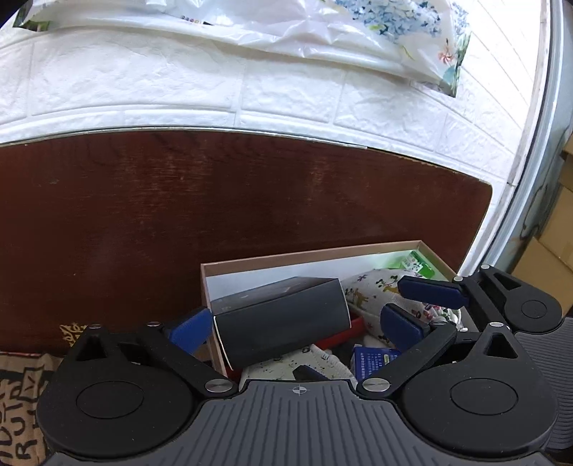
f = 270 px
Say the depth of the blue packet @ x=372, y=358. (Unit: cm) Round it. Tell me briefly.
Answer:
Roughly 19 centimetres.
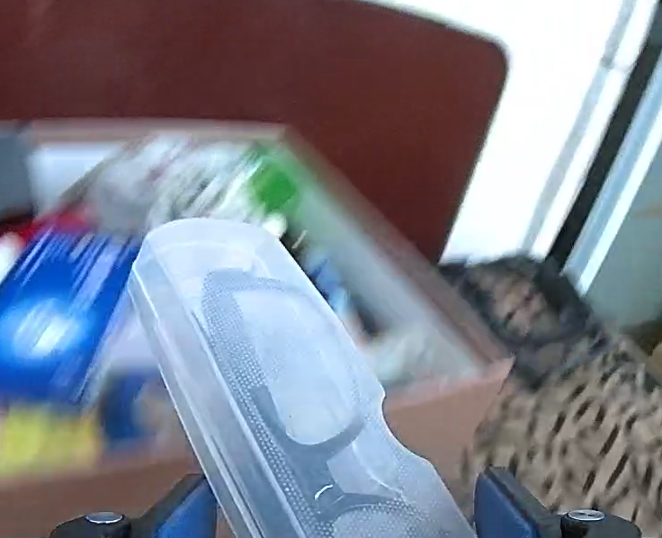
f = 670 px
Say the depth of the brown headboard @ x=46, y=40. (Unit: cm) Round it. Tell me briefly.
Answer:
Roughly 37 centimetres.
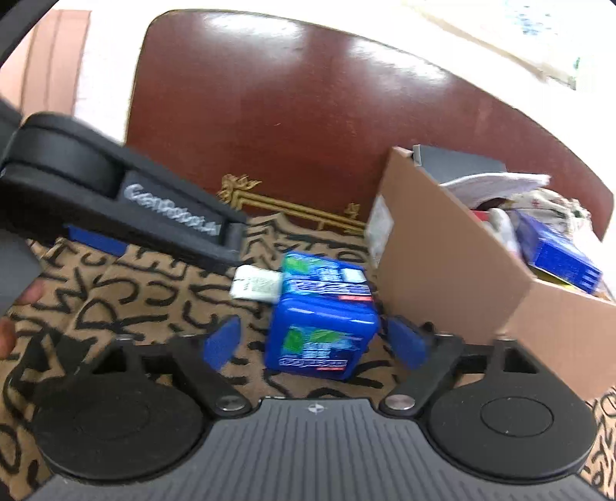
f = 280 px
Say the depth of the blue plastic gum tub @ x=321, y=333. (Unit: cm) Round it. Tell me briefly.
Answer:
Roughly 14 centimetres.
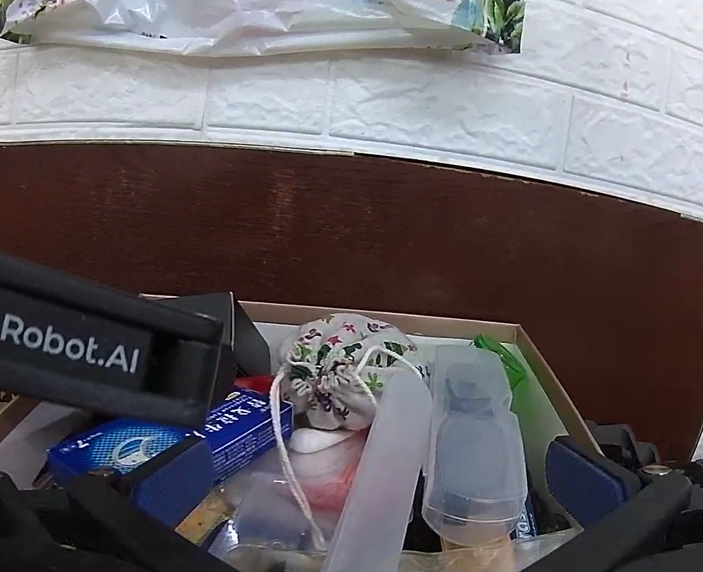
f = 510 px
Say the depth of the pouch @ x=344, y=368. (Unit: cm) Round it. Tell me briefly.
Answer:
Roughly 23 centimetres.
